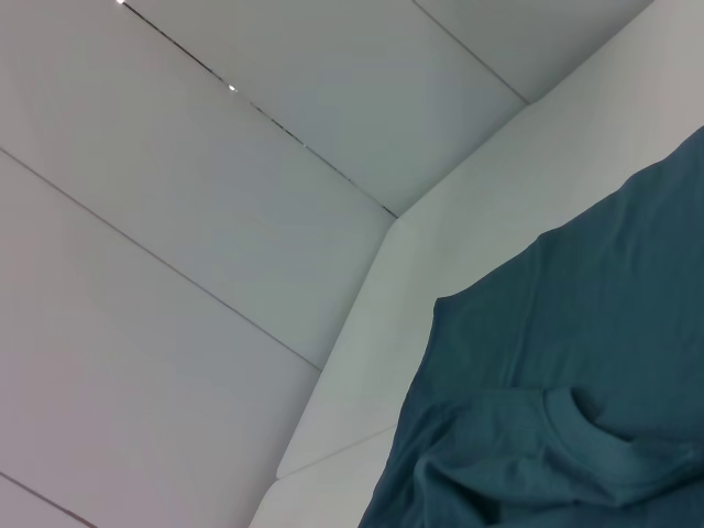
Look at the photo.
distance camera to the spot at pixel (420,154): 1176 mm
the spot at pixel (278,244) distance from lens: 1165 mm
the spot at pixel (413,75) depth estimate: 1069 mm
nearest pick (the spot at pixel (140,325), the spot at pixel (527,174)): the spot at pixel (527,174)
